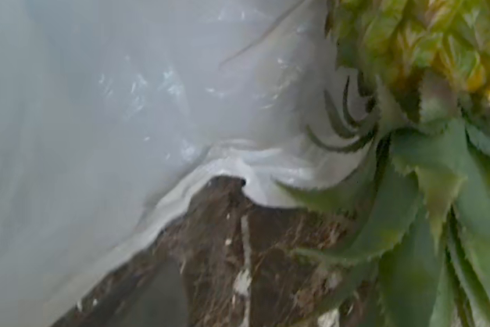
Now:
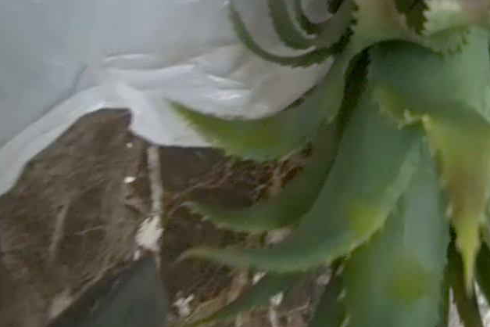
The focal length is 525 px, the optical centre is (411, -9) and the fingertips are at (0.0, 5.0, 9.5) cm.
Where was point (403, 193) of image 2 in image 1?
[412, 222]
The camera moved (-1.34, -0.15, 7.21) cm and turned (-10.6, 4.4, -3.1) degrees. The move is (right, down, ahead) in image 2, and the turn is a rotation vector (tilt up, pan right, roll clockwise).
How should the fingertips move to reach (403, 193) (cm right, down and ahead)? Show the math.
Same point in image 1: (412, 222)
Lens distortion: small, but non-square pixels can throw off triangulation
Estimated depth ~ 9.2 cm
Right of the camera ~ -0.1 cm
Down from the camera ~ 3.3 cm
From the fingertips = (right, down, depth) - fingertips = (-0.1, 3.3, 9.2) - (0.0, 5.0, 9.5) = (-0.1, -1.7, -0.3) cm
Between the fingers? maybe
